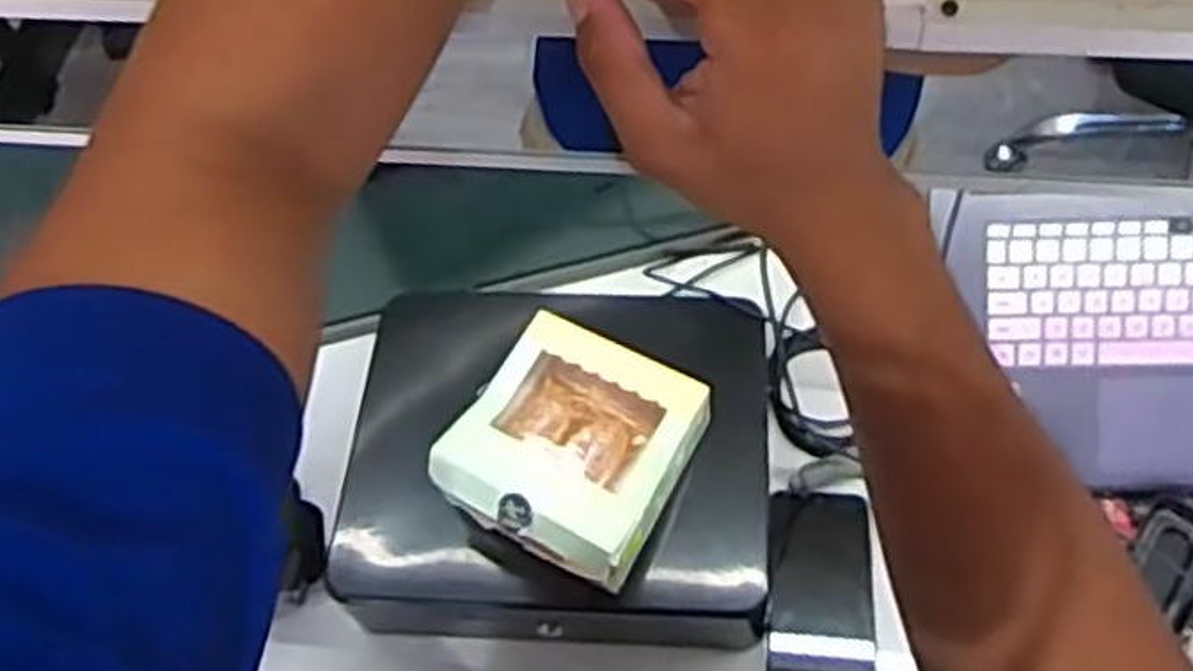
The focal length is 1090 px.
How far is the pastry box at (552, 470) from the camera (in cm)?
73.2
